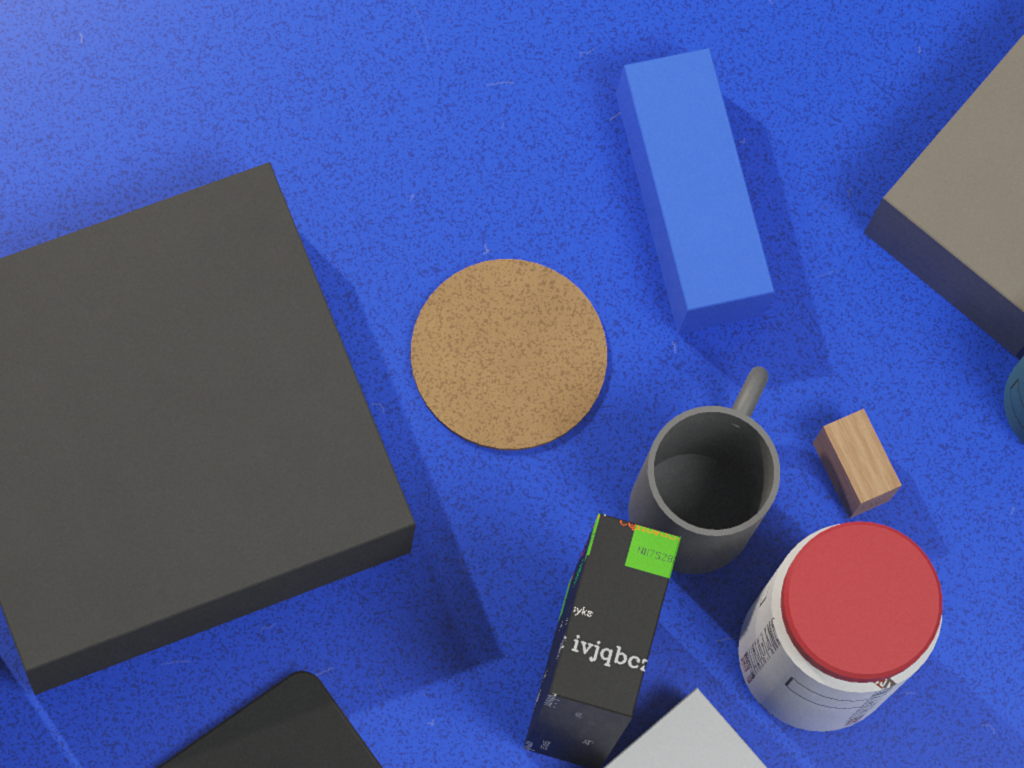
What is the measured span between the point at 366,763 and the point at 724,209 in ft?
1.104

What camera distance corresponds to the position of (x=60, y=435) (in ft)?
5.487

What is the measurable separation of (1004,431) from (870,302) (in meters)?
0.097

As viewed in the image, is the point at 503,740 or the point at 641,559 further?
the point at 503,740

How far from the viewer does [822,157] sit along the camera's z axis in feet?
5.935

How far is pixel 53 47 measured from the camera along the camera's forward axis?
1.796 m

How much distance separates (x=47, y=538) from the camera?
5.443ft

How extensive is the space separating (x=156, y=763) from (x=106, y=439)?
16.7 centimetres

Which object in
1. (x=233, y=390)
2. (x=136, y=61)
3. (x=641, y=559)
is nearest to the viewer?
(x=641, y=559)

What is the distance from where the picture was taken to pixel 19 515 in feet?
5.449

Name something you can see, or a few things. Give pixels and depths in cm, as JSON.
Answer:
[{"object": "box", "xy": [602, 642], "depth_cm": 156.2}, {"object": "jar", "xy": [840, 626], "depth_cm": 159.7}]

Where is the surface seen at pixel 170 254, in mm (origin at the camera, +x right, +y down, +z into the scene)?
(-170, -65, 1700)

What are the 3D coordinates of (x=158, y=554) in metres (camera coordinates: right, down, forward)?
(-0.172, 0.083, 1.661)

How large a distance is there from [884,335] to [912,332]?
0.049 ft

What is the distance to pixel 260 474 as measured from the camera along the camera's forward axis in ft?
5.493

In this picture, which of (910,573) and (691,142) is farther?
(691,142)

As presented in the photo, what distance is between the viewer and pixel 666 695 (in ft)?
5.676

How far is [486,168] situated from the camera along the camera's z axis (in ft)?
5.888
